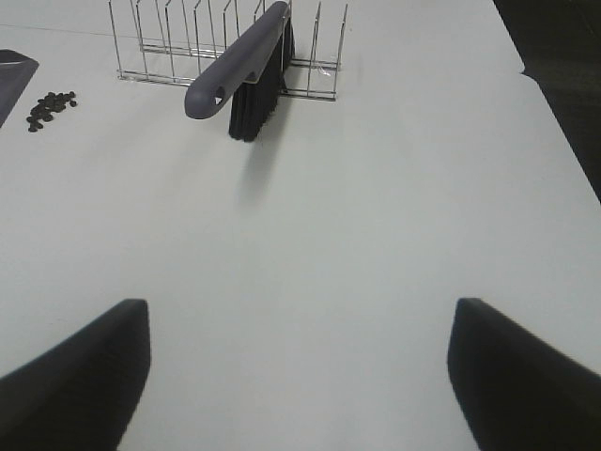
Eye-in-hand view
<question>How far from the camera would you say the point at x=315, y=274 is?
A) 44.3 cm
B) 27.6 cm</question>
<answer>A</answer>
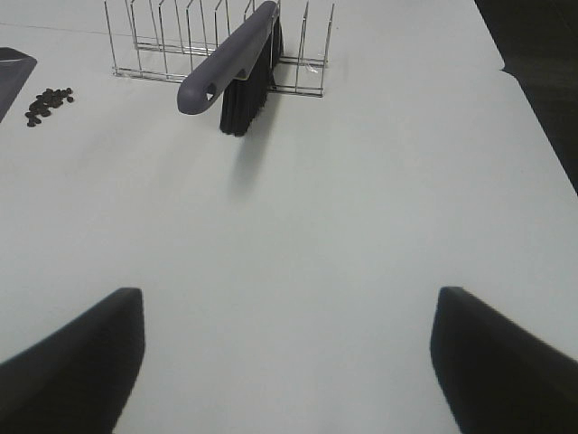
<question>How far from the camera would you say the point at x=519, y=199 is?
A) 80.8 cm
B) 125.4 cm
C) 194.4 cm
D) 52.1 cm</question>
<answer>D</answer>
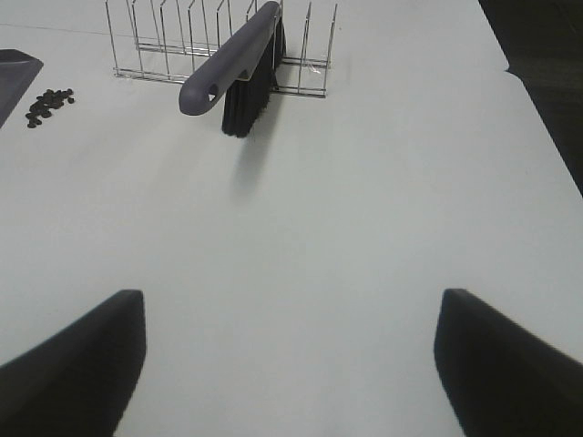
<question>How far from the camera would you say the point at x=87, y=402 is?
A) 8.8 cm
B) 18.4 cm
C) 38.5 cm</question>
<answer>A</answer>
